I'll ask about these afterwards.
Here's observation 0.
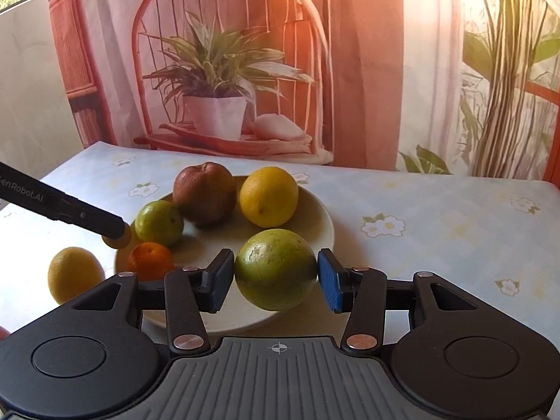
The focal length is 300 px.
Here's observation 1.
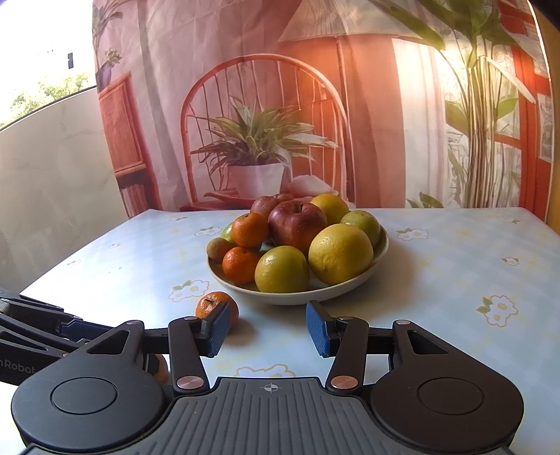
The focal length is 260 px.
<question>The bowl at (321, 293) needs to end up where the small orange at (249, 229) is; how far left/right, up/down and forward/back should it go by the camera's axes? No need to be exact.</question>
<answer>6 cm to the left, then 5 cm up, then 6 cm forward</answer>
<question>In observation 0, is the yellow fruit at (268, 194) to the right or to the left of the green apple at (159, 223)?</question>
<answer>right</answer>
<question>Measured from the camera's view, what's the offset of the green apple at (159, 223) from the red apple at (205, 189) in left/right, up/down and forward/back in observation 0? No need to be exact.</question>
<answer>4 cm to the left, then 3 cm down, then 2 cm back</answer>
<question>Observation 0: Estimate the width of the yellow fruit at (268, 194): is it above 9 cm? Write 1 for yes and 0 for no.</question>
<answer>0</answer>
